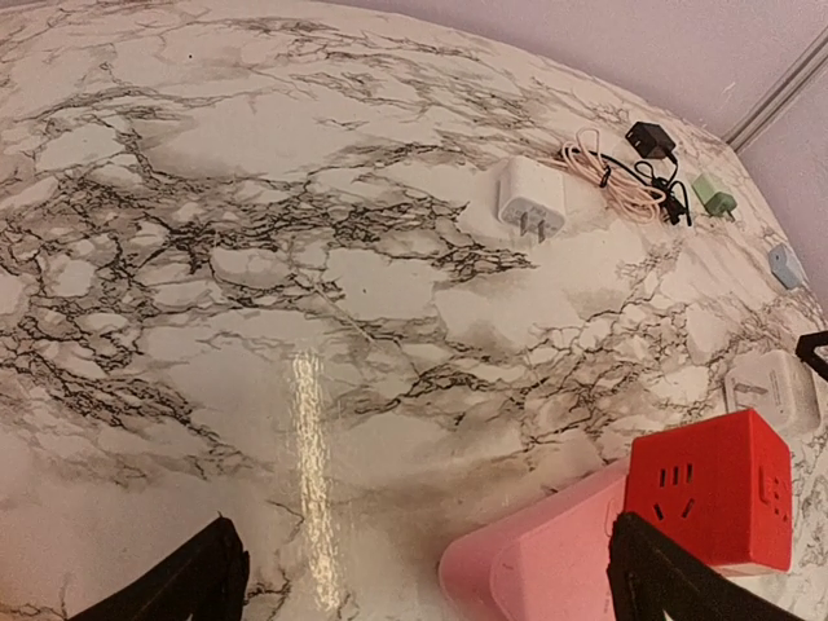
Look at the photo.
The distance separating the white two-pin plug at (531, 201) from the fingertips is 21.1 centimetres.
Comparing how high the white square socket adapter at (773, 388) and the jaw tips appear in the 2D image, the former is higher.
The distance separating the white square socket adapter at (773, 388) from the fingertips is 29.3 centimetres.
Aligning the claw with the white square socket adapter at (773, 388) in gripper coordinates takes 25.2 centimetres to the right and 6.0 centimetres down.
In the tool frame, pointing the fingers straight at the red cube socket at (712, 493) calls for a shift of 10.4 centimetres to the right and 2.3 centimetres down.
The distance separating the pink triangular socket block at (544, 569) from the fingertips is 6.4 centimetres.
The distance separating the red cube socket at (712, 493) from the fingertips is 11.0 centimetres.
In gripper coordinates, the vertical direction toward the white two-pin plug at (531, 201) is up.
